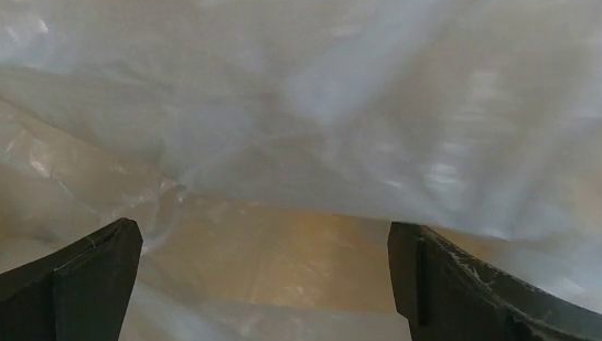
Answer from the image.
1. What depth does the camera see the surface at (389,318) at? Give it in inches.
Depth: 6.8 inches.
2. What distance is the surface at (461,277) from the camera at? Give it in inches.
Approximately 4.1 inches.
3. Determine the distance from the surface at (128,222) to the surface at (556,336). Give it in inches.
I'd say 4.4 inches.
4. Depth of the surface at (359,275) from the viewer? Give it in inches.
Roughly 6.8 inches.
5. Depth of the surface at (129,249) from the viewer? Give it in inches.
Around 5.5 inches.
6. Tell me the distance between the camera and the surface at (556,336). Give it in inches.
2.8 inches or so.
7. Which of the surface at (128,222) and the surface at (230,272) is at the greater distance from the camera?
Probably the surface at (230,272).
